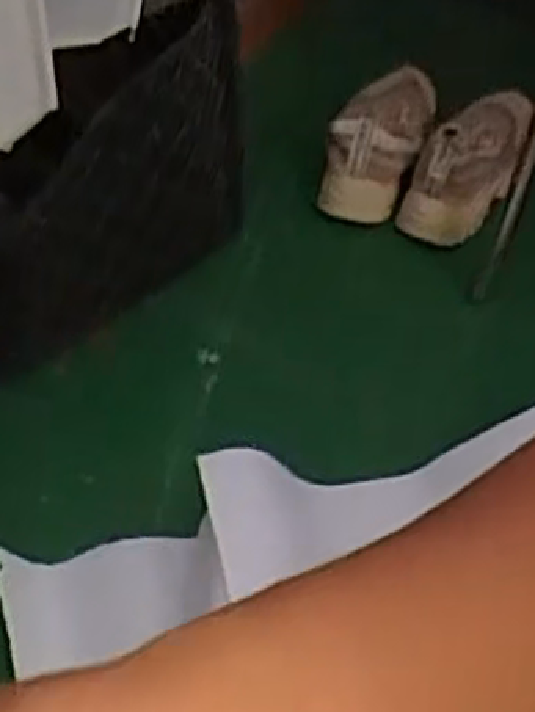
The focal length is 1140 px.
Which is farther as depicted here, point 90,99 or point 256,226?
point 256,226

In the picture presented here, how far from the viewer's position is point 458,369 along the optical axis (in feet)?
4.35

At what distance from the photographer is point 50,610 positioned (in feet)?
3.10

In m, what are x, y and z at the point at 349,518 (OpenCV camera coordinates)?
(0.071, 0.141, 0.984)

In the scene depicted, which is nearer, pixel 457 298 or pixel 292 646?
pixel 292 646

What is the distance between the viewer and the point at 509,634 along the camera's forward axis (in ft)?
0.95

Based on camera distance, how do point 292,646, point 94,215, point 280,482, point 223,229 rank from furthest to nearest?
point 223,229, point 94,215, point 280,482, point 292,646

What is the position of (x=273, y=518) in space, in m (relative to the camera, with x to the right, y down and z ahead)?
(0.006, 0.137, 0.959)

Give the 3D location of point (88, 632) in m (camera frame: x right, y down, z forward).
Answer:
(-0.151, 0.234, 0.952)

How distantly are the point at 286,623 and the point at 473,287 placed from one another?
1.02m

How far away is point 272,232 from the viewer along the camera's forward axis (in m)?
1.28

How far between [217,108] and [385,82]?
1.176 ft

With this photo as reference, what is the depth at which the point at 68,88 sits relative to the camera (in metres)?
0.99

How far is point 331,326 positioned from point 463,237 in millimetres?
178

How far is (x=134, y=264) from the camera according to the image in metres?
1.17

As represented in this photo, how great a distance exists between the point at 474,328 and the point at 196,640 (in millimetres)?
1048

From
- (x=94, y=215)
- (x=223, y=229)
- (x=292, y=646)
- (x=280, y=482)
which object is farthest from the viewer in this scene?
(x=223, y=229)

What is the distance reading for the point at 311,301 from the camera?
1.28 m

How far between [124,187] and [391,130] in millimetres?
379

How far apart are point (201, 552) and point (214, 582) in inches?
1.15

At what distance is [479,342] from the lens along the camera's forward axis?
1.30m

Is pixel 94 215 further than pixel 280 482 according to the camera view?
Yes

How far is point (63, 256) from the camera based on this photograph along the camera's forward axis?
1.11m
